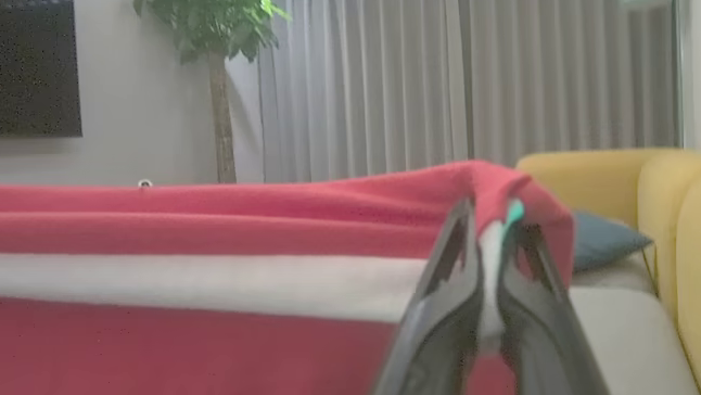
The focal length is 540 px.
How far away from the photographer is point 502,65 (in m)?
3.46

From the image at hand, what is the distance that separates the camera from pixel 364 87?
12.842 ft

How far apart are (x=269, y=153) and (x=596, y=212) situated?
8.614 feet

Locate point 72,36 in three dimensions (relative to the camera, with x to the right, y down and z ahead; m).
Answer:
(-1.277, -0.764, 2.838)

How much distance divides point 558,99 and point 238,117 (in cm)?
222.2

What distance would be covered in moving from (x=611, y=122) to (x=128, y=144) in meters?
2.81

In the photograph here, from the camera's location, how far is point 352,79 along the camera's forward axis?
3.95 meters

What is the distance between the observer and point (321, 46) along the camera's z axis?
403.3 centimetres

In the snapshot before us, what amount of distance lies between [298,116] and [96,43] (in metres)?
1.45

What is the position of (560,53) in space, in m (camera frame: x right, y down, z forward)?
(1.354, -0.948, 3.284)

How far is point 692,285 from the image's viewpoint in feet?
3.14

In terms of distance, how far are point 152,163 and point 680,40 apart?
3.18 meters

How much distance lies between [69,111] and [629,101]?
120.29 inches

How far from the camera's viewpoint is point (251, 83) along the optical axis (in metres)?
4.20

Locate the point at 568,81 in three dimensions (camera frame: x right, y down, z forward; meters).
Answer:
(1.404, -0.760, 3.279)

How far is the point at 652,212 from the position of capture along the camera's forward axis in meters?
1.54

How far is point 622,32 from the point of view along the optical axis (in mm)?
3097

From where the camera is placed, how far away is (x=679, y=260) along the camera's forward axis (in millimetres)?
1107
